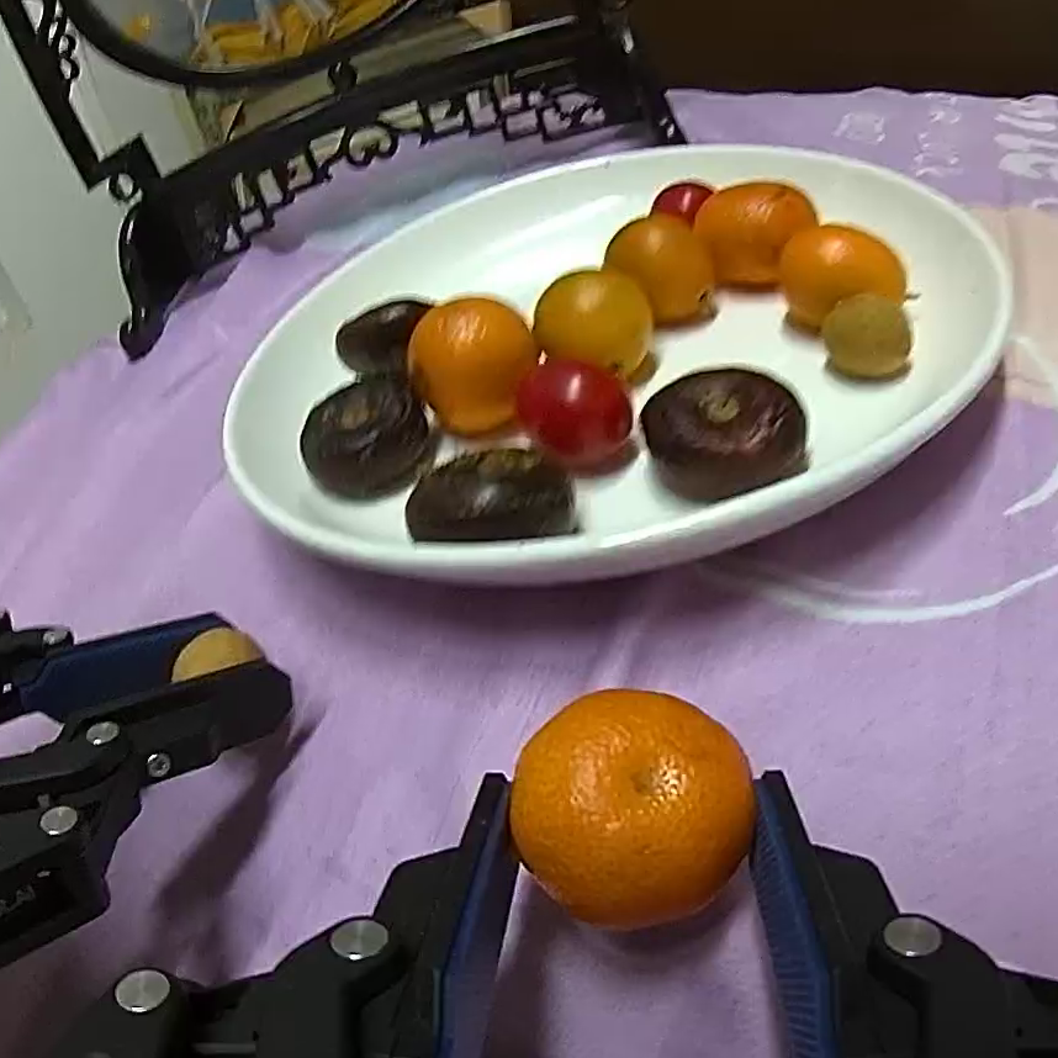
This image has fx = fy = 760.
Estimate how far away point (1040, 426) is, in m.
0.19
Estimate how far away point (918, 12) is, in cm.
73.3
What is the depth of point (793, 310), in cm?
22.4
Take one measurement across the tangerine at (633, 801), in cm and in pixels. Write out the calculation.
True size ≈ 3.7 cm
Endpoints: (619, 930), (645, 691)
Apparent size = √((645 - 619)² + (930 - 691)²) = 240 px
